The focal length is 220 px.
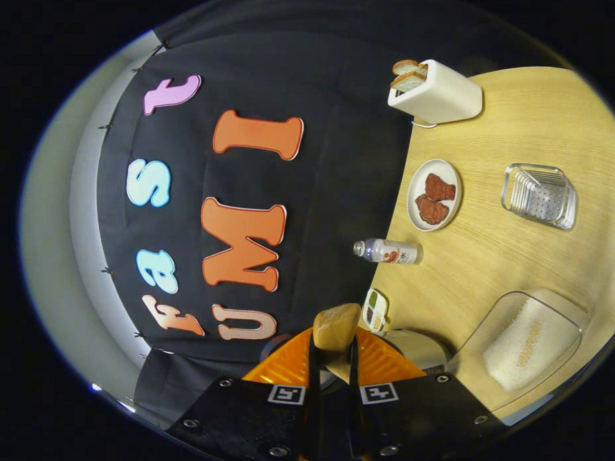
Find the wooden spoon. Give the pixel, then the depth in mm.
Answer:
(335,330), 103 mm

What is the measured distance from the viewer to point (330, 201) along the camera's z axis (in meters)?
0.712

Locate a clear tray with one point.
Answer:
(541, 195)

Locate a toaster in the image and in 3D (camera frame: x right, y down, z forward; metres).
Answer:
[434,92], at (0.236, -0.313, 0.274)

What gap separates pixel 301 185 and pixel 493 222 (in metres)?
0.566

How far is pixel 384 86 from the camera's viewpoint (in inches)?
22.49

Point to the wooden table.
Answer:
(541, 110)

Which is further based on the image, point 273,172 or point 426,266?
point 273,172

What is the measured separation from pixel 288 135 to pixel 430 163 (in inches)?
17.61

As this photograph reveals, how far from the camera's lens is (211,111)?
57.3 centimetres

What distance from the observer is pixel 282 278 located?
2.596ft

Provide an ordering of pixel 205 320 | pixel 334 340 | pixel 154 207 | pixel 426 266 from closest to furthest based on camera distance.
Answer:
pixel 334 340 → pixel 426 266 → pixel 154 207 → pixel 205 320

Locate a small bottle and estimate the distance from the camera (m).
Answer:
(387, 252), 0.494 m

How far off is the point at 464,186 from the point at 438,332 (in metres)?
0.408

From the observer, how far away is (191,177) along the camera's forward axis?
0.641 metres

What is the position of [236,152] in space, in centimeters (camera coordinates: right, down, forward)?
(-24.1, -29.2, 63.2)

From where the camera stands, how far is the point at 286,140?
0.633 meters

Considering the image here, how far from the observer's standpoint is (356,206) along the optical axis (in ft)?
2.379

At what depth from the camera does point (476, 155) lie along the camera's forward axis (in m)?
0.338

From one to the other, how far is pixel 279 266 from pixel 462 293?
610mm

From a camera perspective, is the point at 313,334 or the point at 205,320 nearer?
the point at 313,334

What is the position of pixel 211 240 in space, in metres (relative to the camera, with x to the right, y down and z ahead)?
(-0.347, 0.038, 0.713)
